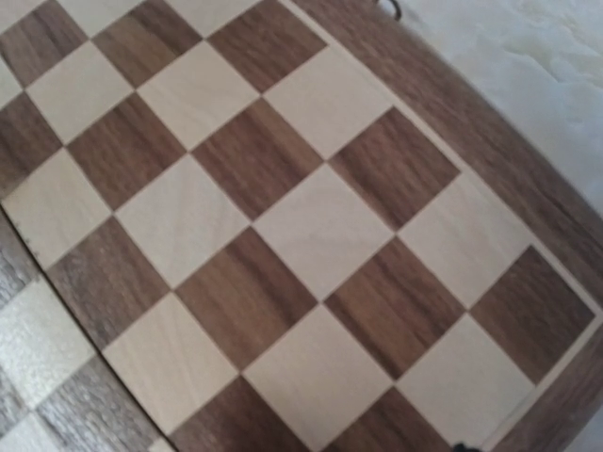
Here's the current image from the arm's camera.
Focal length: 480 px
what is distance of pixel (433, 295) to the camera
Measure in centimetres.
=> 13.5 cm
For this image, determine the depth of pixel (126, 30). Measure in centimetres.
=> 15.9 cm
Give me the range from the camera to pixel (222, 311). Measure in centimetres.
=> 13.4 cm
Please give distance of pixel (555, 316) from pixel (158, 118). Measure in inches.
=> 5.4 in
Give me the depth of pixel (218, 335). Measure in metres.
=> 0.132 m
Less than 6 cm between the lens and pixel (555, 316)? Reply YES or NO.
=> NO
